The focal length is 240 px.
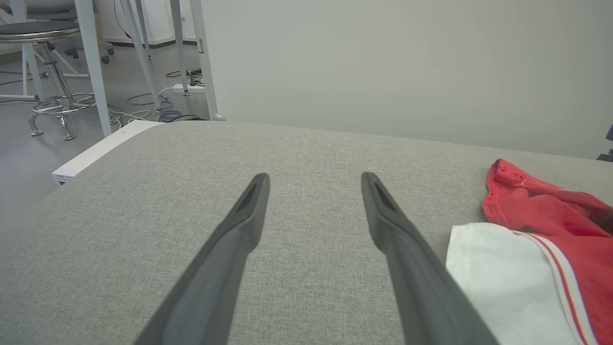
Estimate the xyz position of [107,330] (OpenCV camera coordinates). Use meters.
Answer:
(-0.144, 0.121, 0.160)

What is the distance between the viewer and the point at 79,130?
1.085 meters

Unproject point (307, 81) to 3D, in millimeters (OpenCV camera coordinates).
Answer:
(7, -224, 623)

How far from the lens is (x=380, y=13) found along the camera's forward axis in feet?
1.667

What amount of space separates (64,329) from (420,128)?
0.731 m

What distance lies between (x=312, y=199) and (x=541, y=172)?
1.258ft

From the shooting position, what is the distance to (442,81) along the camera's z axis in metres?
0.567

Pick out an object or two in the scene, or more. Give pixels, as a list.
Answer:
- stool (38, 29)

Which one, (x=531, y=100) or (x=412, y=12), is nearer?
(x=412, y=12)

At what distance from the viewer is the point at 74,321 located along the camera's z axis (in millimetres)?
162

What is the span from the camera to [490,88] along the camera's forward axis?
1.832 ft

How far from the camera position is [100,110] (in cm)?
90.9

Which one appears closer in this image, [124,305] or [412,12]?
[124,305]

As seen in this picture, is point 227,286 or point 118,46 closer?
point 227,286

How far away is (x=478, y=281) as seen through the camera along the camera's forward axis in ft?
0.630

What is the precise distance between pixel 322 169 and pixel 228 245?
25.6 cm

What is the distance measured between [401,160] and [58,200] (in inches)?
17.86

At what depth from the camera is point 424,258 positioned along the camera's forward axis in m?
0.064
